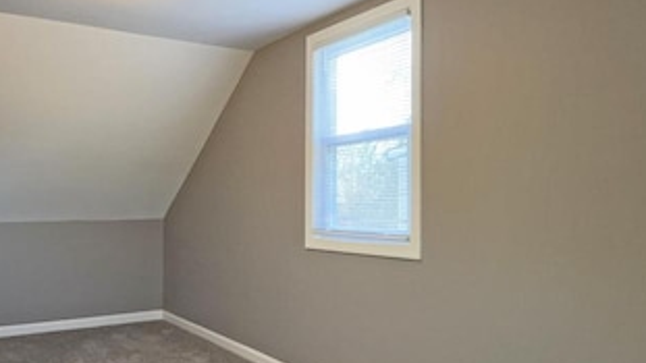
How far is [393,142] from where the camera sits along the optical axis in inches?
119

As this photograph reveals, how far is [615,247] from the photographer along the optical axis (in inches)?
85.6

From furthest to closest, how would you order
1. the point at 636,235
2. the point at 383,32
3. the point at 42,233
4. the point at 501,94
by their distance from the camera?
the point at 42,233, the point at 383,32, the point at 501,94, the point at 636,235

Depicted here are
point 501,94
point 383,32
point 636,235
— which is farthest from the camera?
point 383,32

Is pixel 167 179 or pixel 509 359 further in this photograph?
pixel 167 179

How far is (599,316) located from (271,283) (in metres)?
1.97

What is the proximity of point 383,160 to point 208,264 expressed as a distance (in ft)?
6.21

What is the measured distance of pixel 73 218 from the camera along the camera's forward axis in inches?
178

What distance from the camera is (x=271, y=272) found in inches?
145

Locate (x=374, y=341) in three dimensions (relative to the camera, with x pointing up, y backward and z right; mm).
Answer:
(-820, -2980, 240)

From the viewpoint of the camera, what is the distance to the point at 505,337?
2.47 m

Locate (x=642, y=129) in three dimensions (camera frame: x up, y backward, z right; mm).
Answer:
(164, -2122, 1014)

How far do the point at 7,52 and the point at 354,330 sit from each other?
101 inches

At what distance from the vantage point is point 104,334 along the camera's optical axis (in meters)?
4.28

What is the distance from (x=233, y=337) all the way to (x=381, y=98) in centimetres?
204

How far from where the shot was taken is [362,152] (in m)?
3.18

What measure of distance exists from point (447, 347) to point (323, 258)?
0.89 meters

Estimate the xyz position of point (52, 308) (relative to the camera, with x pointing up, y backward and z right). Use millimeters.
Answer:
(-1061, -4365, -2251)

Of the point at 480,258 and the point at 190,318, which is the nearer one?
the point at 480,258

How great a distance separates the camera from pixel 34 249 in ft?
14.1

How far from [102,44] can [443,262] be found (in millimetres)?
2323

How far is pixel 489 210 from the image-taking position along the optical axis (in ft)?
8.34

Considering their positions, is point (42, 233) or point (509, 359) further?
point (42, 233)
